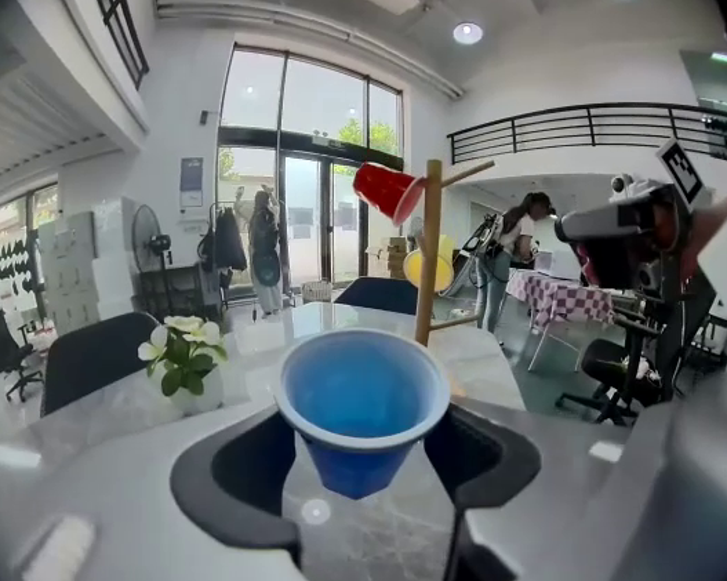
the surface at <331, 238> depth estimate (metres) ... 3.6
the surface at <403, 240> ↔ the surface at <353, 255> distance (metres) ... 1.0
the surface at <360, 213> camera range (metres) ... 3.9
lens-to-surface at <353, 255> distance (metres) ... 4.0
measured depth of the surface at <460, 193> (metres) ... 4.9
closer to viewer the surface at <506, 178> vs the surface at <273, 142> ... surface at <273, 142>
